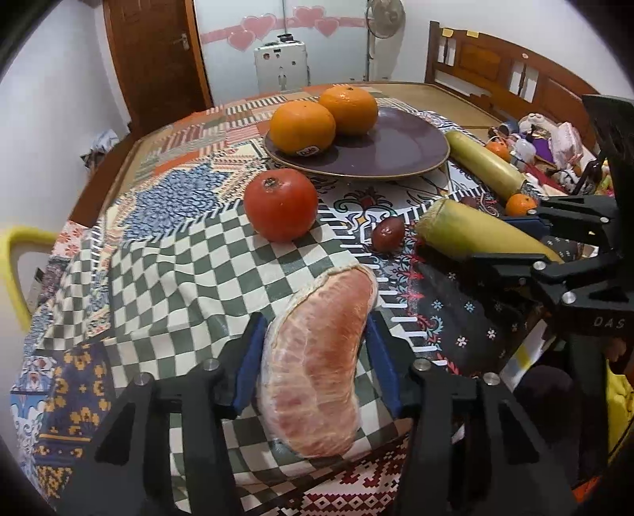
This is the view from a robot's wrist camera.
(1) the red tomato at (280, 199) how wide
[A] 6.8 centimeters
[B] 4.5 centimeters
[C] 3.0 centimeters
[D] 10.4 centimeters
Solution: [B]
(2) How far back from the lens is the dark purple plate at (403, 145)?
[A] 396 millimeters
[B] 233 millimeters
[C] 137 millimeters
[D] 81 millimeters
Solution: [B]
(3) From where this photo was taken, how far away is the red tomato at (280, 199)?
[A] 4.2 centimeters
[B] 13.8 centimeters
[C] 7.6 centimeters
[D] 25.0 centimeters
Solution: [B]
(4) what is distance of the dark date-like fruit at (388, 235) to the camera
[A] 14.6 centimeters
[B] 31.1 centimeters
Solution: [A]
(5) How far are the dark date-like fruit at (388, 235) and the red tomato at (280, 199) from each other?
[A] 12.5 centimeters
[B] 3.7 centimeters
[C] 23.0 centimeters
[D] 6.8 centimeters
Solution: [D]
